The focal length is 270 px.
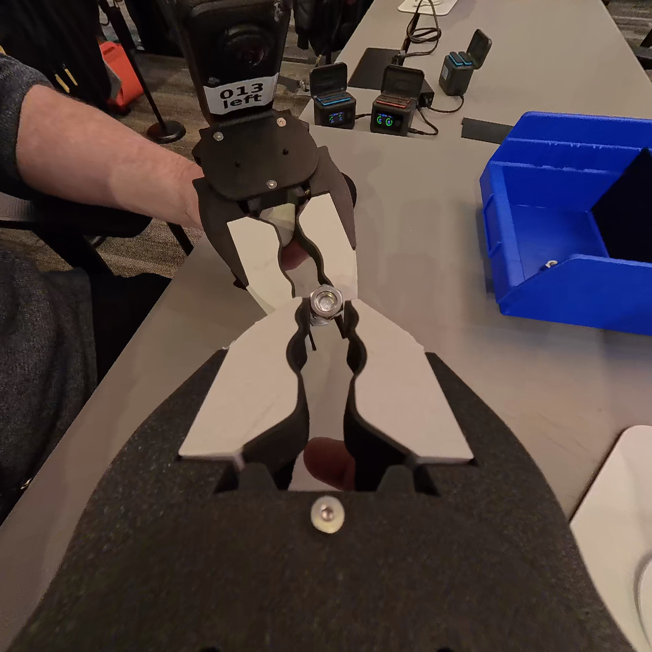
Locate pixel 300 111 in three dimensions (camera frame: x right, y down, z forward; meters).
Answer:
(-0.186, -1.556, 1.985)

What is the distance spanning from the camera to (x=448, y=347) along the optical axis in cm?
27.5

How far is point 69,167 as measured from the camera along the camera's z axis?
275mm

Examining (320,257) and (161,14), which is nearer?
(320,257)

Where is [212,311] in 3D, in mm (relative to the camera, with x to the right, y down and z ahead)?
(-124, -15, 299)

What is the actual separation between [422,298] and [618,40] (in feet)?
3.791

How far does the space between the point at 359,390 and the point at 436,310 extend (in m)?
0.246

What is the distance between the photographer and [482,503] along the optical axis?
55 millimetres

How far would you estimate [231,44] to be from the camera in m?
0.111

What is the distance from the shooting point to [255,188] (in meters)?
0.166

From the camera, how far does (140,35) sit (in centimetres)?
239.7

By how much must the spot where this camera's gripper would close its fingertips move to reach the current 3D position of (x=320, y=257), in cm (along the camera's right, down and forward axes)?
(-0.4, -3.2, 2.9)

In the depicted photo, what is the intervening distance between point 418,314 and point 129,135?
1.139ft

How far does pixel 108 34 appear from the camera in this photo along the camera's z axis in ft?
7.186

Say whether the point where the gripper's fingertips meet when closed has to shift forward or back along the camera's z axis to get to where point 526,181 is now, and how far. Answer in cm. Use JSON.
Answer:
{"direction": "forward", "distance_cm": 20.5}

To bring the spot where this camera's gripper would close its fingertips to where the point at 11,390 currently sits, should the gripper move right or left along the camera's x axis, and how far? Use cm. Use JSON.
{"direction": "left", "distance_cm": 24.3}

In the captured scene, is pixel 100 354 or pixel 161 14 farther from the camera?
pixel 161 14

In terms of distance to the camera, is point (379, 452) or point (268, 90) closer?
point (379, 452)

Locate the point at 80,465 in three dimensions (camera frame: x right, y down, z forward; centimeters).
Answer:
(-20.3, 11.5, 22.6)

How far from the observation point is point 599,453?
0.226m

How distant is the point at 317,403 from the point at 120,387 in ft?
0.612

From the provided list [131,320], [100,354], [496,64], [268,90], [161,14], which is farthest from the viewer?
[161,14]

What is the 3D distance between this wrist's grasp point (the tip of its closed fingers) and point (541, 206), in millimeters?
398

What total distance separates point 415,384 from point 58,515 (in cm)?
29.3

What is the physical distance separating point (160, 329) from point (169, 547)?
28.7 centimetres

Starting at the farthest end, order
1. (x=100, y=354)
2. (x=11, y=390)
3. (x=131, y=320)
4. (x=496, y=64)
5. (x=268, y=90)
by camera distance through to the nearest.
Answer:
(x=496, y=64)
(x=131, y=320)
(x=100, y=354)
(x=11, y=390)
(x=268, y=90)

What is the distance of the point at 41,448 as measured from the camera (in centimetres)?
23.2
